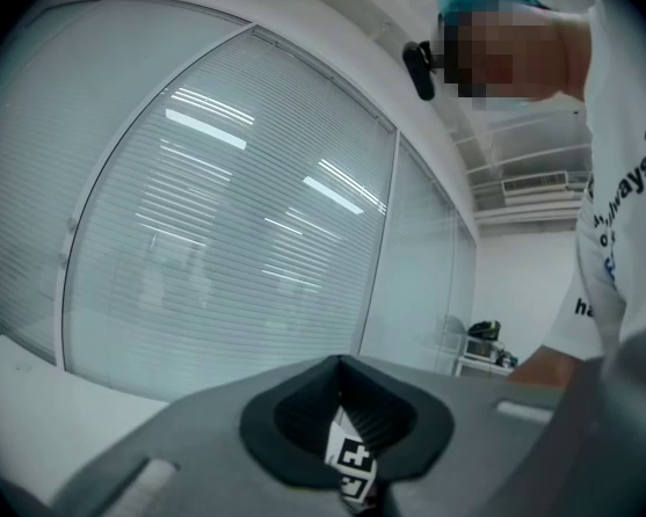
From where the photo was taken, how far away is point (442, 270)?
1.704 m

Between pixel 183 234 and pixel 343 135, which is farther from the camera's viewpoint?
pixel 343 135

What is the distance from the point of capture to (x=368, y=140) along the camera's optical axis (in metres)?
1.143

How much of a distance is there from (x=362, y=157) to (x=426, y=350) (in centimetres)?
187.1

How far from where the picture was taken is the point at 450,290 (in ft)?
6.026

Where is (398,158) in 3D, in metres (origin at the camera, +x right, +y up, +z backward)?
(0.635, 0.869, -1.327)

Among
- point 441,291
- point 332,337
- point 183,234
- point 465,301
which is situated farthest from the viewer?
point 465,301

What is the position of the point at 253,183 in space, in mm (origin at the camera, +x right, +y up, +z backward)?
(-312, 339, -734)

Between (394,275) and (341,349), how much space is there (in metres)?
0.648

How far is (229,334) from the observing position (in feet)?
2.151

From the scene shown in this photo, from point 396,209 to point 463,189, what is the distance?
88.05 inches

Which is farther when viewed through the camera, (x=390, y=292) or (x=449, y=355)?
(x=449, y=355)

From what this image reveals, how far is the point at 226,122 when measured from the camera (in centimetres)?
65.8

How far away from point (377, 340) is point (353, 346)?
21.9cm

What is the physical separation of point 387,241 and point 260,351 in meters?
1.036

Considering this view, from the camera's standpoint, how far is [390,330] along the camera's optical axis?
118.0cm

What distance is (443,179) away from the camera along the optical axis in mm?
1838

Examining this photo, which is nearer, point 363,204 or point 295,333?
point 295,333

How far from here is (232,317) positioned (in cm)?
66.9

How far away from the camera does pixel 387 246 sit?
118.1 centimetres

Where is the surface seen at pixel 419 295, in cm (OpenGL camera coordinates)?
(85.2, -31.6, -140.4)

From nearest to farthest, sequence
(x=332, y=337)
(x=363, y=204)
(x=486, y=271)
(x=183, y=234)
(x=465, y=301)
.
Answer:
1. (x=183, y=234)
2. (x=332, y=337)
3. (x=363, y=204)
4. (x=465, y=301)
5. (x=486, y=271)

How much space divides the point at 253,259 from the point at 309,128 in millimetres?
800
